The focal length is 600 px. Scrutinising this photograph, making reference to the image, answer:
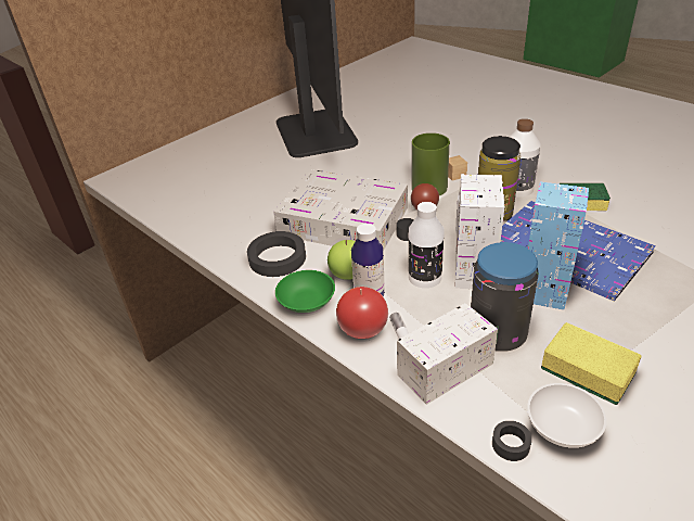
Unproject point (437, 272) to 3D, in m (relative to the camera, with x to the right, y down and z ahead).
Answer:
(0.152, 0.021, 1.014)

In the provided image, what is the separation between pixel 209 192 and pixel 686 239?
0.947m

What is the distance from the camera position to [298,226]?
113.7cm

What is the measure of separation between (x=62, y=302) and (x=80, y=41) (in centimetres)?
102.2

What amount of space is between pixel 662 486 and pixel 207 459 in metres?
1.079

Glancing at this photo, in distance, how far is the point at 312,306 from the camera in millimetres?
1002

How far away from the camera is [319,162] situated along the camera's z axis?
54.72 inches

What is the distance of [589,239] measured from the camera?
3.548ft

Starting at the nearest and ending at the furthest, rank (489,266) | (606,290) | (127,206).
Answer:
(489,266), (606,290), (127,206)

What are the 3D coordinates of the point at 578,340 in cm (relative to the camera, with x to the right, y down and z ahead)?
(33.0, 11.4, 86.0)

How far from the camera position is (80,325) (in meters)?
1.903

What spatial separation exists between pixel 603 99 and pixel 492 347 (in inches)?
39.07

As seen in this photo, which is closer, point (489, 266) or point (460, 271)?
point (489, 266)

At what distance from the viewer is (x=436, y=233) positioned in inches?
37.99

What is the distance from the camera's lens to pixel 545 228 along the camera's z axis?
88.5 centimetres

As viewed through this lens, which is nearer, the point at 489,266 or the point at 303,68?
the point at 489,266

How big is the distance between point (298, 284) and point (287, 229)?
0.507ft

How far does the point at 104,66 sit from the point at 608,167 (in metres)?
1.116

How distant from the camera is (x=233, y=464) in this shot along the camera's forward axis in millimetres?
1477

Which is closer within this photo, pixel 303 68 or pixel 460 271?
pixel 460 271

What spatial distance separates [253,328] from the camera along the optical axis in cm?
184.4

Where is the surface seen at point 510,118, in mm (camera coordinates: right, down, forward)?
(407, -353, 1503)

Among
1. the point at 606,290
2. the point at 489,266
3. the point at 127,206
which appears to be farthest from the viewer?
the point at 127,206
